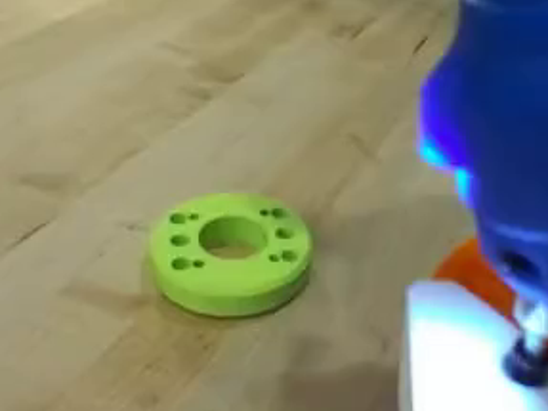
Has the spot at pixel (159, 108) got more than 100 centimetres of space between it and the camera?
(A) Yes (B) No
(B)

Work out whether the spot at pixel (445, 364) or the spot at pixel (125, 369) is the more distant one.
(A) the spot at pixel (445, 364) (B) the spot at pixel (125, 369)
(B)

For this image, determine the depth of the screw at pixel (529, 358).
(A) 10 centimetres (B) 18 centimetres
(A)

